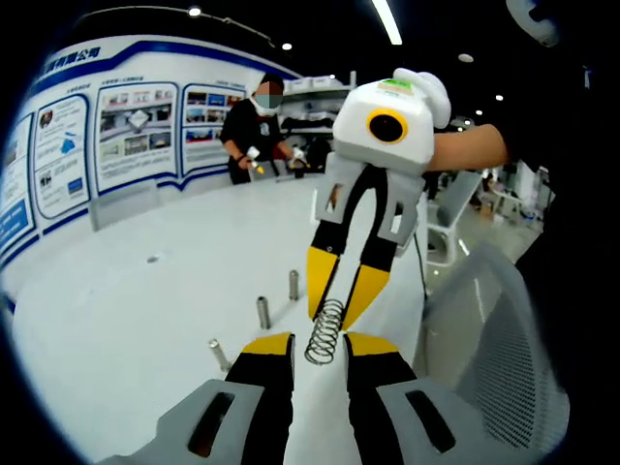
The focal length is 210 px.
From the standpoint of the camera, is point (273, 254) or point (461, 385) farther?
point (273, 254)

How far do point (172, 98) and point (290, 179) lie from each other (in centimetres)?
164.2

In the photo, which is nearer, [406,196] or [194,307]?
[406,196]

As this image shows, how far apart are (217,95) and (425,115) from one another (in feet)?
8.81

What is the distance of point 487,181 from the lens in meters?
3.61

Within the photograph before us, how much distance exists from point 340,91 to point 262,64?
1360 mm

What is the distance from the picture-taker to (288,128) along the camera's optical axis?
93.90 inches

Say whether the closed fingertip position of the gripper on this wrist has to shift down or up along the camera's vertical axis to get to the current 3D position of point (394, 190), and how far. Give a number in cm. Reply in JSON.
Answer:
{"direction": "up", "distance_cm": 9.5}

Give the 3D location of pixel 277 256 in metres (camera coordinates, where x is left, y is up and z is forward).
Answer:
(0.089, -0.044, 0.482)

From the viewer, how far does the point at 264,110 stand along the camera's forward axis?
1310 mm

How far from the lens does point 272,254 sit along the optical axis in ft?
1.60

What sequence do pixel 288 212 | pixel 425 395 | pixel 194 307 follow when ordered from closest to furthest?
pixel 425 395
pixel 194 307
pixel 288 212

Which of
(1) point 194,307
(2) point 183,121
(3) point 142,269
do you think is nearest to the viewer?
(1) point 194,307

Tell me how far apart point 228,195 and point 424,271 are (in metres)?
1.00

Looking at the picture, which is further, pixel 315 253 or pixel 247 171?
pixel 247 171

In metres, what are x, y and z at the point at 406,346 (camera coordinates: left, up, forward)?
(-0.136, -0.162, 0.253)

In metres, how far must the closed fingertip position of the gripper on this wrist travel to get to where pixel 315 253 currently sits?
0.05

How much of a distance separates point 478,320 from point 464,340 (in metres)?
0.04

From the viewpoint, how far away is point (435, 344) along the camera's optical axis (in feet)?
0.83

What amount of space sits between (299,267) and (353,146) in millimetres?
335

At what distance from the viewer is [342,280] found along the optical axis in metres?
0.41

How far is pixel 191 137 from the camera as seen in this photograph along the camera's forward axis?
1.78 meters

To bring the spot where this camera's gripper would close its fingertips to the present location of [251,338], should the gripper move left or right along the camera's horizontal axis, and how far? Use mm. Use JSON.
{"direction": "left", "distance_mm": 96}

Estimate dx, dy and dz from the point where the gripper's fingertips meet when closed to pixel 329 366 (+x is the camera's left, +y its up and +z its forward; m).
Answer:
(-0.016, -0.109, 0.113)

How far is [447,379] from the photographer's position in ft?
0.61

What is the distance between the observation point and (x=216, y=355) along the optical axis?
0.618 ft

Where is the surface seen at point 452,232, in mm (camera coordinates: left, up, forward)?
(-740, 24, 927)
